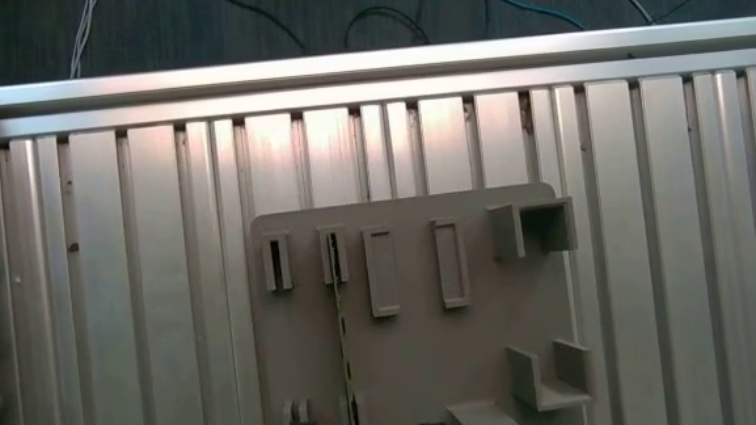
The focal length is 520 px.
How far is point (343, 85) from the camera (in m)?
0.357
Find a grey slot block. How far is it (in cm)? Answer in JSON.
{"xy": [533, 227], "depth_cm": 34.8}
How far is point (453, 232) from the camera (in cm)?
34.0
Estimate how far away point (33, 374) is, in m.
0.344
